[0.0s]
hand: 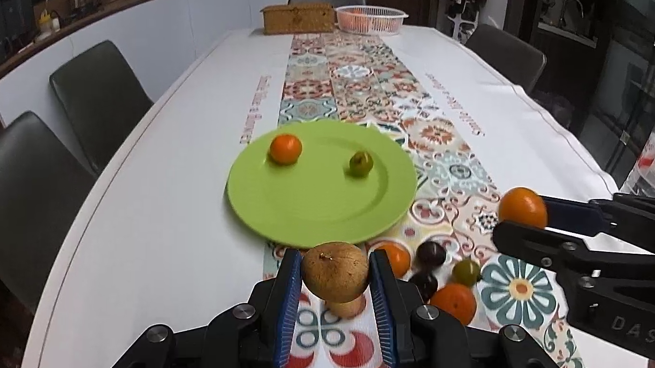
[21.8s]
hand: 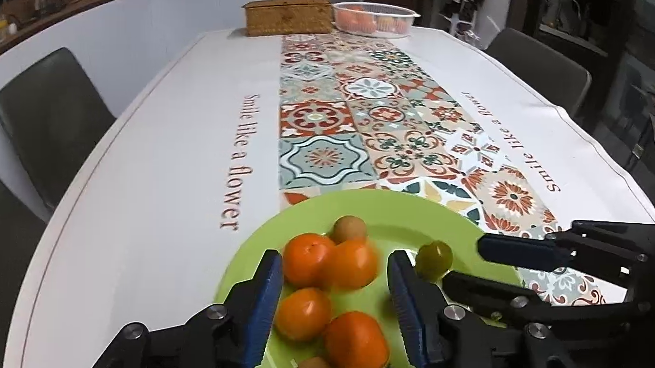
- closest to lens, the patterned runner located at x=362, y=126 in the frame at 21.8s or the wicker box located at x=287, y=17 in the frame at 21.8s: patterned runner
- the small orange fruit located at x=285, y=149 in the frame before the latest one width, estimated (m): 0.042
